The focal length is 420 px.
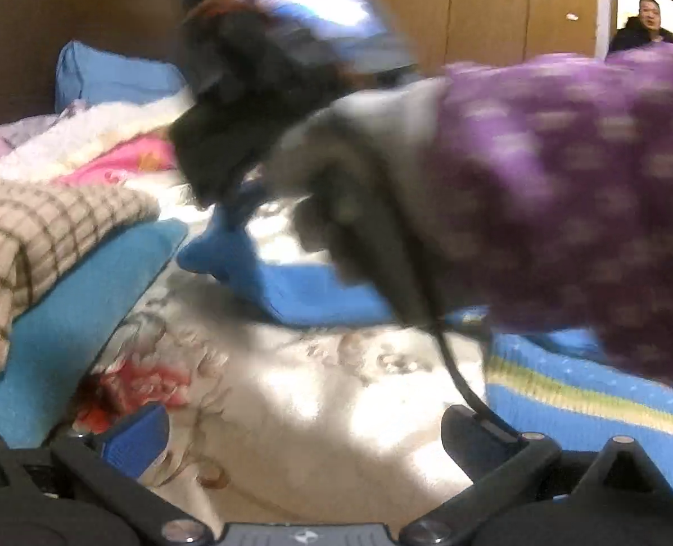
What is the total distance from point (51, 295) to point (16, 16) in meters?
0.764

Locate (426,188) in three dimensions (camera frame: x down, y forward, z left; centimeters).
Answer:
(-2.4, 11.6, -2.6)

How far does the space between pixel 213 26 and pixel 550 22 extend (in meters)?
2.399

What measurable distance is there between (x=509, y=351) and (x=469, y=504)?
242 millimetres

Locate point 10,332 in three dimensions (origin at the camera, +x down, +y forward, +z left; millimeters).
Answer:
(30, 188, 188)

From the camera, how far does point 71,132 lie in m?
0.490

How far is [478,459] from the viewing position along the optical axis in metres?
0.110

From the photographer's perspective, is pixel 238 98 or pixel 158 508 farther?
pixel 238 98

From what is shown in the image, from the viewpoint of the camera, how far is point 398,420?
0.238 meters

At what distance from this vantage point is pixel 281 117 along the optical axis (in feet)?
0.499

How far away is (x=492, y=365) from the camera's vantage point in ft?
0.936

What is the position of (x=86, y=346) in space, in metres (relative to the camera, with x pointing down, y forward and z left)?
(0.048, 0.248, 0.170)

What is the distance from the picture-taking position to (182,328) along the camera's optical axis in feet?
1.003

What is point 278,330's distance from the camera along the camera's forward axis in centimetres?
31.3

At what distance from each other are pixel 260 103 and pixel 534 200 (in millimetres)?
108

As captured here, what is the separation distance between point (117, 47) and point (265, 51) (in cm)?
95.5

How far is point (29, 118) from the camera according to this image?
1.941 feet

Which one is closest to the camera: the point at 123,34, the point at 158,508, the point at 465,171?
the point at 158,508

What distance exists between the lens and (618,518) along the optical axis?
52 millimetres

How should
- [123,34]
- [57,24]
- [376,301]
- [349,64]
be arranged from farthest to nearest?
[123,34]
[57,24]
[376,301]
[349,64]

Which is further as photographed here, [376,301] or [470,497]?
[376,301]

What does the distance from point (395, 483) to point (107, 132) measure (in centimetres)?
58.7

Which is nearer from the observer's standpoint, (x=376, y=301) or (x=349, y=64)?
(x=349, y=64)
